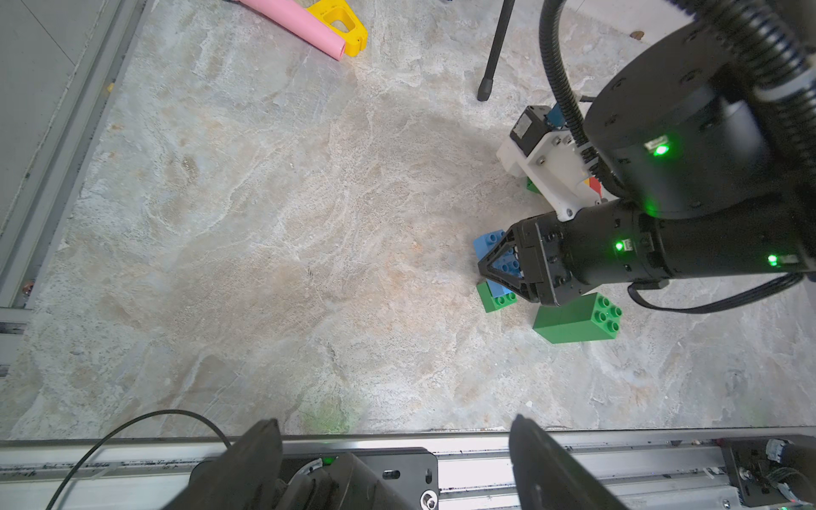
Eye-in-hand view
Input: Left or right of the gripper: the green brick?
Output: right
Input: In the approach direction, what's the distance between the fingertips and the green brick, in inches?
Output: approximately 7 in
